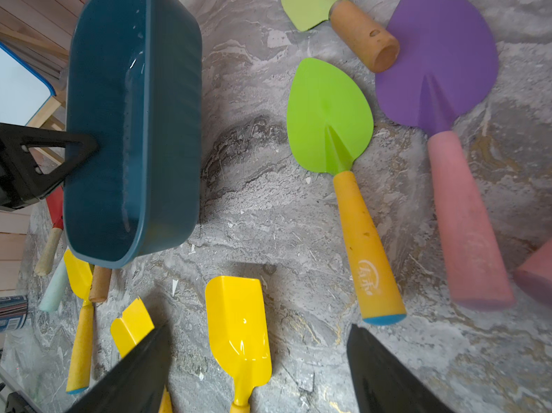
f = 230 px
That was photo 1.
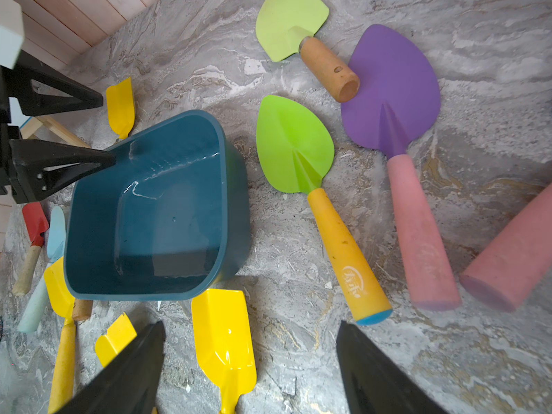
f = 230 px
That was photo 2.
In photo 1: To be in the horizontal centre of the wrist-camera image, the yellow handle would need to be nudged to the left.
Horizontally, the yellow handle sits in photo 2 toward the right.
